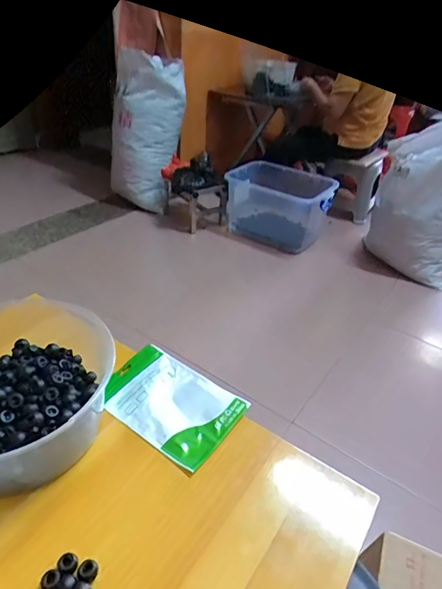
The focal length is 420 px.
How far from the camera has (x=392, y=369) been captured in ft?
5.033

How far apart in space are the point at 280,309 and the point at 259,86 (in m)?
1.007

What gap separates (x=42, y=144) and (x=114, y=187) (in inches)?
22.05

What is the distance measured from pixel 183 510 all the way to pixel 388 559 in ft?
1.363

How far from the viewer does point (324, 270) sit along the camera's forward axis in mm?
1663

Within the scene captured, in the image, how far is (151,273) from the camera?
72.23 inches

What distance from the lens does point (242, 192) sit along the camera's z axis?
1677 millimetres

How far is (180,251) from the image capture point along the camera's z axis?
71.28 inches

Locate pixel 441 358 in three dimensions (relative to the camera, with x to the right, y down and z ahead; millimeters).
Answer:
(758, 220, 1433)

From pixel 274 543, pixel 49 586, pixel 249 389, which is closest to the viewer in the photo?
pixel 49 586

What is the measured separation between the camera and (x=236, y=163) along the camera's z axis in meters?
2.177

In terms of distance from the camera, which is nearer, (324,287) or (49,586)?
(49,586)

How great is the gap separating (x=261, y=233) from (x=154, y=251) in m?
0.463

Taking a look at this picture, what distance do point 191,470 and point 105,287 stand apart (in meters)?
1.450

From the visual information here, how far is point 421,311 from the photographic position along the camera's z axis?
1.563 m

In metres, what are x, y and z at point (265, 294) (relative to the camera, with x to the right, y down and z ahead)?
(0.193, 0.002, 1.814)

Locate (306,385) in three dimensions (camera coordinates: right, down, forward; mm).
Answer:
(372, 397, 1819)

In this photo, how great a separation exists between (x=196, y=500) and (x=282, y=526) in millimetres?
92

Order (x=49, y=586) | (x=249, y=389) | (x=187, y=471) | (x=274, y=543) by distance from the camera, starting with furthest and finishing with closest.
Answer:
(x=249, y=389)
(x=187, y=471)
(x=274, y=543)
(x=49, y=586)

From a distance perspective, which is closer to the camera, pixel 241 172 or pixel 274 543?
pixel 274 543

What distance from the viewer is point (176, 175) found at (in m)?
1.692

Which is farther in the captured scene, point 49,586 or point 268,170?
point 268,170

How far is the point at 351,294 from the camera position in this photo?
159.3 cm
